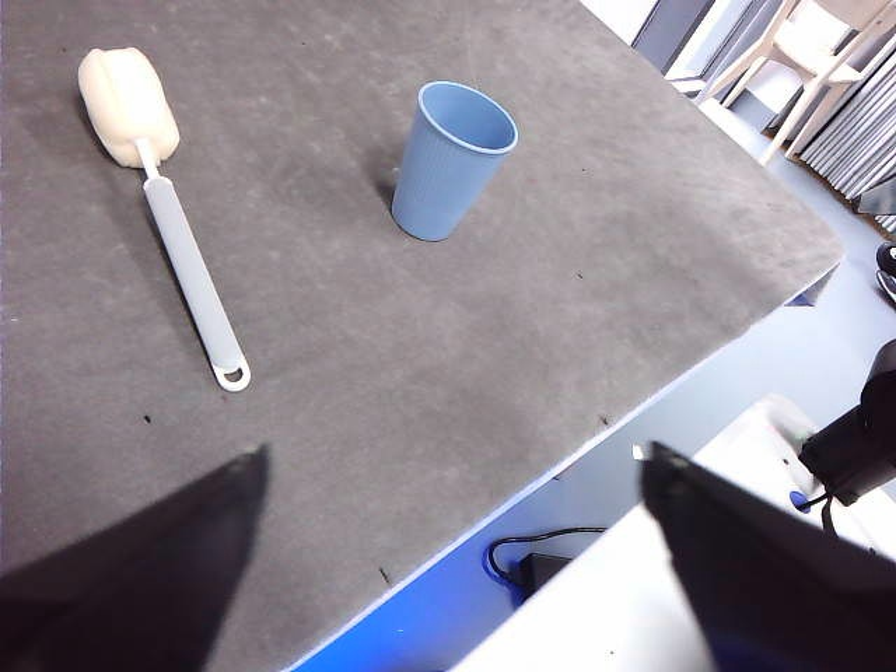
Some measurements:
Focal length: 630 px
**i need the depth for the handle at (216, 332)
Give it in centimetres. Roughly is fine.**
about 39 cm

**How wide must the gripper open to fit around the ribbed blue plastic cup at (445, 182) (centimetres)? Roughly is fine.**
about 7 cm

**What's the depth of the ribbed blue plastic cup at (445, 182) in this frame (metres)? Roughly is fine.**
about 0.49 m

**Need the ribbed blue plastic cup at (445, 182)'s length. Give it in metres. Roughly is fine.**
about 0.12 m

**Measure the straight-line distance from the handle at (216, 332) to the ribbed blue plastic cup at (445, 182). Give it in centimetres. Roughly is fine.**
about 20 cm

